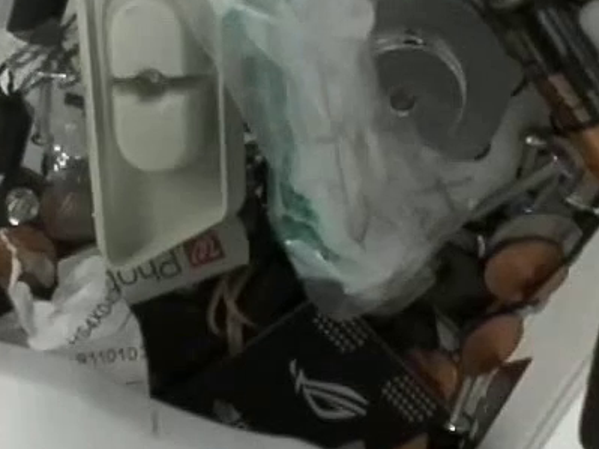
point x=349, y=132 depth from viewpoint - 227 mm
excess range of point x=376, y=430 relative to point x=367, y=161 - 48 mm
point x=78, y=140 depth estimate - 257 mm
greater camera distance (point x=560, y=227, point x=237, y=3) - Point x=560, y=227
